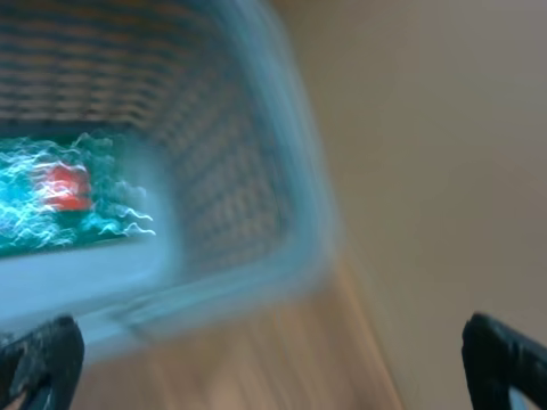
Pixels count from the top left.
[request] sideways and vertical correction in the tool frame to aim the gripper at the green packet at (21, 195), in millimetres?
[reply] The gripper should go 292 mm left and 102 mm down.
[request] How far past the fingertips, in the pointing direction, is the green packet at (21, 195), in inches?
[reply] 12.3 in forward.
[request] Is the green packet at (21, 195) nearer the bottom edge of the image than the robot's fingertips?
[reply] No.
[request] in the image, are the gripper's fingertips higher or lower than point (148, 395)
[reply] In the image, the gripper's fingertips appear higher than point (148, 395).
